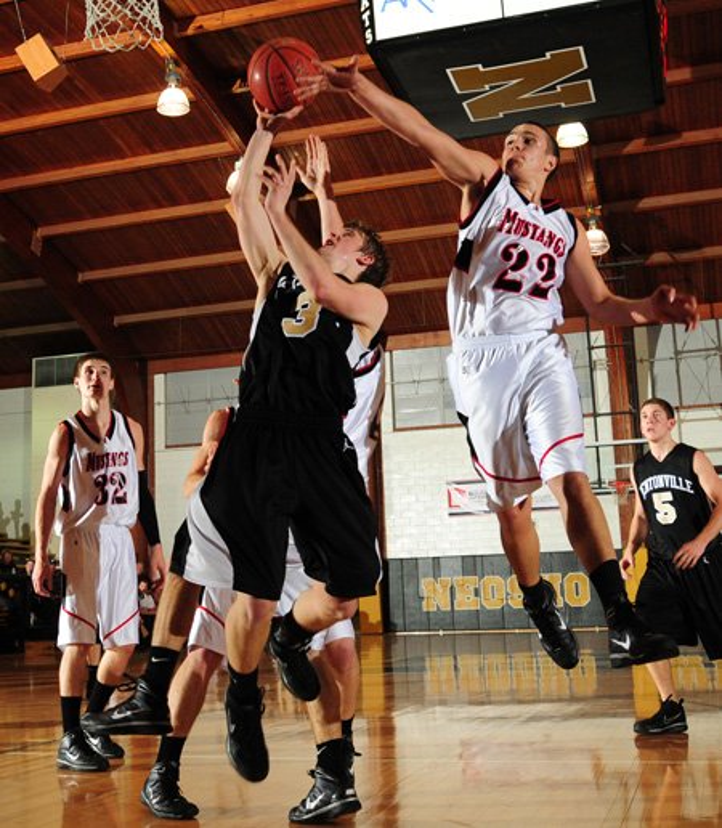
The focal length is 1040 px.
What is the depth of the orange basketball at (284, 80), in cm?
404.3
